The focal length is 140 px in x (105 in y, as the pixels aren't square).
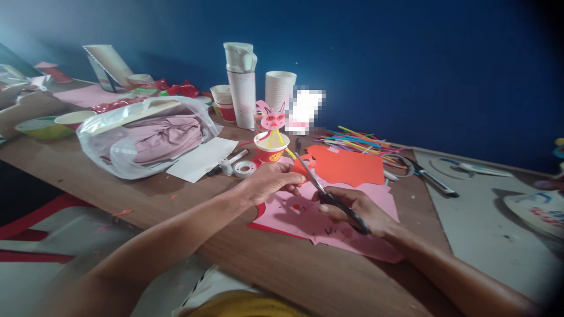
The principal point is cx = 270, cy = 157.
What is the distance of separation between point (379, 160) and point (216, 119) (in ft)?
1.746

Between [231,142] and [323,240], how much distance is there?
0.345 meters

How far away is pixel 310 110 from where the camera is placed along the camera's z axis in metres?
0.408

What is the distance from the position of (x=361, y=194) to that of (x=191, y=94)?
636 millimetres

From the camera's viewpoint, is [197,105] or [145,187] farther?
[197,105]

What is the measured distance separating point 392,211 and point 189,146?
481 millimetres

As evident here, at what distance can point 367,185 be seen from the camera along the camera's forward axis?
30.9cm

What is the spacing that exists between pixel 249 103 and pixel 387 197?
44.3cm

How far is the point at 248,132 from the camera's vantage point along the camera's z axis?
43.7 cm

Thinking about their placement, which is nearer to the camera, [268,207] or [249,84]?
[268,207]

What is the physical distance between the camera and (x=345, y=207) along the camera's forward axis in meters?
0.183

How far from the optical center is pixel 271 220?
24.6 centimetres

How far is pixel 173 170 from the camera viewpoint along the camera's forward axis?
1.039 ft

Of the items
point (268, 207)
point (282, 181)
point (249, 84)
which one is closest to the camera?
point (282, 181)

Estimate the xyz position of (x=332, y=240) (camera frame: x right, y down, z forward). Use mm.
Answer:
(101, 180, 226)

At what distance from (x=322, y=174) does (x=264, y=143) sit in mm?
167

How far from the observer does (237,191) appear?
184 millimetres

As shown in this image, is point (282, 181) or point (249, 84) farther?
point (249, 84)

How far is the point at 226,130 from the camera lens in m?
0.451

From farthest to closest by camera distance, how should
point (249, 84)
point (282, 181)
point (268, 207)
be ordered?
point (249, 84) → point (268, 207) → point (282, 181)

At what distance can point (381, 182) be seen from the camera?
1.034ft

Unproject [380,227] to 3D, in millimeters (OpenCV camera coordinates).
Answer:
(138, 115, 173)

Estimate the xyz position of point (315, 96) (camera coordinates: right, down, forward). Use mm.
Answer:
(134, -247, 413)
